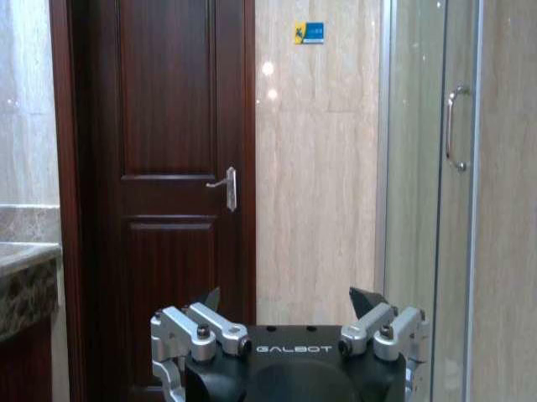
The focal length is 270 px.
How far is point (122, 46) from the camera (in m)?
1.21
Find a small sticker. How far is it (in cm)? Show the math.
Location: (308, 33)
Edges: (295, 33), (323, 33)
Size in the image = 323 − 295 = 28 px
Real size ≈ 11.3 cm
Distance = focal length × real size / size in the image = 270 × 11.3 / 28 = 109.0 cm
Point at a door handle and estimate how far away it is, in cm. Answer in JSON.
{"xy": [230, 182], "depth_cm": 121.0}
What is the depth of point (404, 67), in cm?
103.5
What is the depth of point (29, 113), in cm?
112.3
